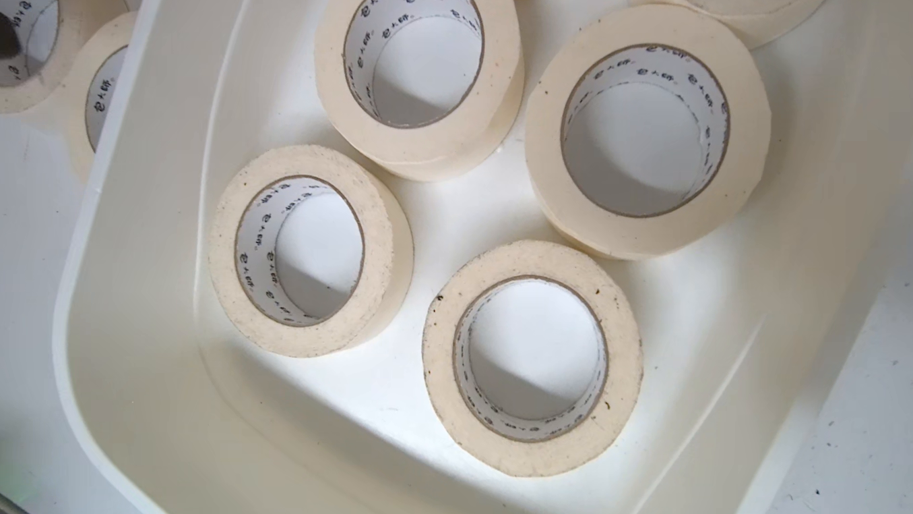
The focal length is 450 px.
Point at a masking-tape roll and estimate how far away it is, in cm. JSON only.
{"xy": [662, 45], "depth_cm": 22.6}
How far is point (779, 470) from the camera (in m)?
0.168
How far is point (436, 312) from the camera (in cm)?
24.4
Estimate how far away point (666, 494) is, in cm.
22.8
